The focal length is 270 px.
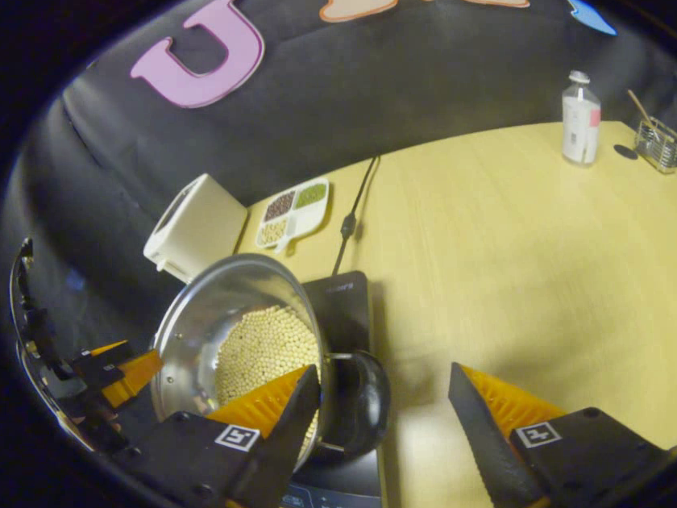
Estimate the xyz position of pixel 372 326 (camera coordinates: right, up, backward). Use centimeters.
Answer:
(3.2, -8.0, -23.8)

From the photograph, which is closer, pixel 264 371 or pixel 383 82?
pixel 264 371

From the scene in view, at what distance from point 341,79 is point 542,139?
388 mm

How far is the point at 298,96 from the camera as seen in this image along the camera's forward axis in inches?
14.83

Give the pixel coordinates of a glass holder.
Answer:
(657,145)

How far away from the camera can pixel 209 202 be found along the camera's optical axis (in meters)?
0.47

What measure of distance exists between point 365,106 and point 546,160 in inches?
13.12

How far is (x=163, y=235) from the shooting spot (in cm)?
38.9

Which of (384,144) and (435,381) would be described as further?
(384,144)

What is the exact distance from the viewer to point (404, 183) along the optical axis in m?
0.42

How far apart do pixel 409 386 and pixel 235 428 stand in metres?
0.20

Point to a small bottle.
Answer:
[581, 121]

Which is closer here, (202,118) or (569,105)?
(569,105)

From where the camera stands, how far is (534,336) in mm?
186

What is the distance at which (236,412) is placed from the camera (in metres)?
0.09

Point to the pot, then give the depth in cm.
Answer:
[205,310], 28.6 cm

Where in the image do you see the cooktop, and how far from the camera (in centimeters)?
(343, 303), 25.5 centimeters

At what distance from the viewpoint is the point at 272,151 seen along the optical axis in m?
0.47

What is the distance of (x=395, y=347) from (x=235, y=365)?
0.19m

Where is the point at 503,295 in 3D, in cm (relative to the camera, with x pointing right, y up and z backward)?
(17.3, -4.9, -23.0)

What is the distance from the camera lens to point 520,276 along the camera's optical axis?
0.758 ft
